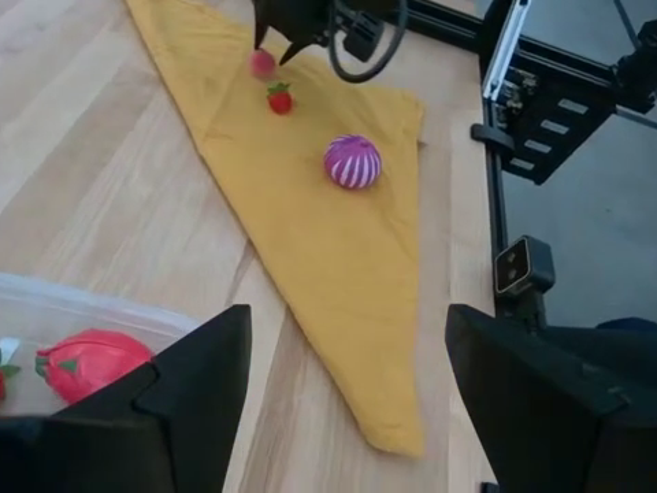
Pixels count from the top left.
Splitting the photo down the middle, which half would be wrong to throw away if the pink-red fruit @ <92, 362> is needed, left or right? Left.
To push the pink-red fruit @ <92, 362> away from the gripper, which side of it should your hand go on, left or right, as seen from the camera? Right.
